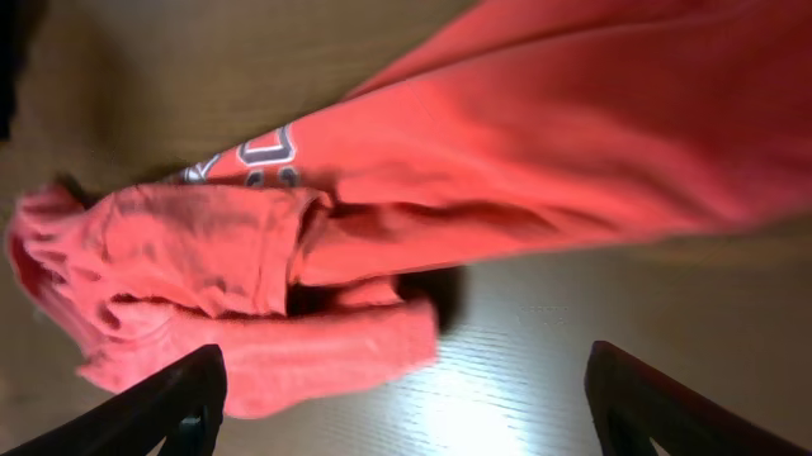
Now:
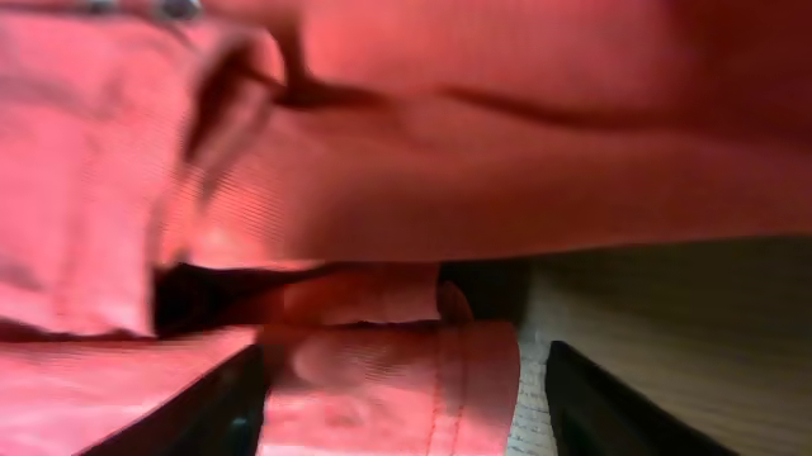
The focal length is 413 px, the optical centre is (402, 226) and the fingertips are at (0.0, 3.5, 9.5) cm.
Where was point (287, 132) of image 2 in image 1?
[333, 228]
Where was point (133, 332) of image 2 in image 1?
[279, 313]
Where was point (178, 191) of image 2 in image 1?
[295, 254]
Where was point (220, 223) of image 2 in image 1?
[311, 265]
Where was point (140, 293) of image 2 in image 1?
[282, 296]
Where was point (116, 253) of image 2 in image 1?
[274, 280]
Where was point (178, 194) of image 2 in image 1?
[296, 255]
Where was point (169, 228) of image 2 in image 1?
[292, 269]
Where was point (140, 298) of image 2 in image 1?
[282, 298]
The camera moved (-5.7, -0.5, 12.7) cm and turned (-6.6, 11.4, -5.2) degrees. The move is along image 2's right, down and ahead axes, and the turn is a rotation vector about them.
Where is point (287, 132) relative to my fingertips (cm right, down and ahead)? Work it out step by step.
In image 1: (333, 228)
Lens distortion: small
Without the rotation = (333, 228) rotated by (6.6, -11.4, 5.2) degrees = (246, 168)
Parallax in x = 246 − 287 = -41 px
Pixels from centre = 246 − 402 = -156 px
Depth = (focal length × move right − pixels from centre × move ahead) ÷ parallax = (413 × (-5.7) − (-156) × 12.7) ÷ (-41) = (-2354.1 − (-1981.2)) ÷ (-41) = -372.9 ÷ (-41) = 9.1 cm
Right of the camera = (x − centre x) × depth ÷ focal length = (287 − 402) × 9.1 ÷ 413 = -2.5 cm
Down from the camera = (y − centre y) × depth ÷ focal length = (132 − 226) × 9.1 ÷ 413 = -2.1 cm
From the fingertips = (right, down, depth) − fingertips = (-2.5, -2.1, 9.1) − (0.0, 3.5, 9.5) = (-2.5, -5.6, -0.4) cm
Between the fingers? no
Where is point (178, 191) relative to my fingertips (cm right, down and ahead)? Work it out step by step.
In image 1: (295, 254)
Lens distortion: small
Without the rotation = (295, 254) rotated by (6.6, -11.4, 5.2) degrees = (201, 192)
Parallax in x = 201 − 178 = 23 px
Pixels from centre = 201 − 402 = -201 px
Depth = (focal length × move right − pixels from centre × move ahead) ÷ parallax = (413 × (-5.7) − (-201) × 12.7) ÷ 23 = (-2354.1 − (-2552.7)) ÷ 23 = 198.6 ÷ 23 = 8.6 cm
Right of the camera = (x − centre x) × depth ÷ focal length = (178 − 402) × 8.6 ÷ 413 = -4.7 cm
Down from the camera = (y − centre y) × depth ÷ focal length = (191 − 226) × 8.6 ÷ 413 = -0.7 cm
From the fingertips = (right, down, depth) − fingertips = (-4.7, -0.7, 8.6) − (0.0, 3.5, 9.5) = (-4.7, -4.2, -0.9) cm
Between the fingers? no
